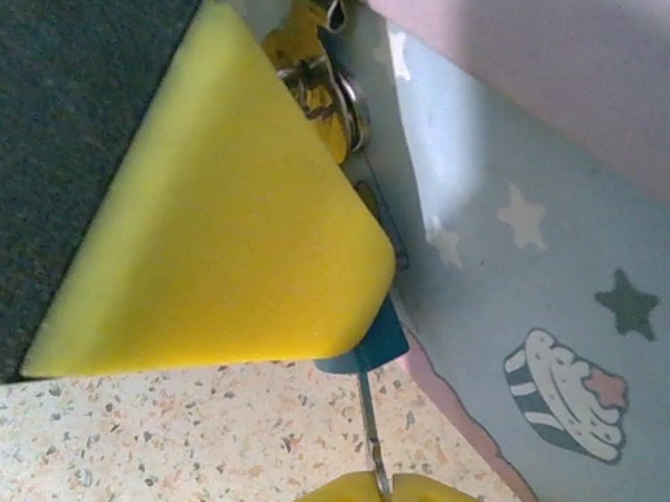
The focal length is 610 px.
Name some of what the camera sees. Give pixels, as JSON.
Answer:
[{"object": "thin key", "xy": [371, 431]}, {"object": "tin wall", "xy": [624, 308]}]

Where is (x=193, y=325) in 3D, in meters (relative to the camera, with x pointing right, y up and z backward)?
(-0.013, -0.007, -0.056)

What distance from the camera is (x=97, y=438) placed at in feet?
0.571

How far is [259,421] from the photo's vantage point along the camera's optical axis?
0.162m

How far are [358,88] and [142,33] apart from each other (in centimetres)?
3.6

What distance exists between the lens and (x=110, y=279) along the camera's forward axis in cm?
5.0

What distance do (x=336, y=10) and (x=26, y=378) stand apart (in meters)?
0.054

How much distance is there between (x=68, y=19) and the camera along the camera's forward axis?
0.158 ft

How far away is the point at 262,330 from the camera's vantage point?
6.2cm

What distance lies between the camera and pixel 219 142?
5.4cm

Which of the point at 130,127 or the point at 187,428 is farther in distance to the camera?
the point at 187,428

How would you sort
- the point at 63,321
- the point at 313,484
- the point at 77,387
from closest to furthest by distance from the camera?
the point at 63,321
the point at 313,484
the point at 77,387

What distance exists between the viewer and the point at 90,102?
49 millimetres

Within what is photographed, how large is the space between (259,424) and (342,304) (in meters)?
0.104

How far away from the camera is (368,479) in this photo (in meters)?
0.086

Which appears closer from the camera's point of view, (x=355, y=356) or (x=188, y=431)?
(x=355, y=356)

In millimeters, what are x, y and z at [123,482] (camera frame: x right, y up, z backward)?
(-58, -63, -165)
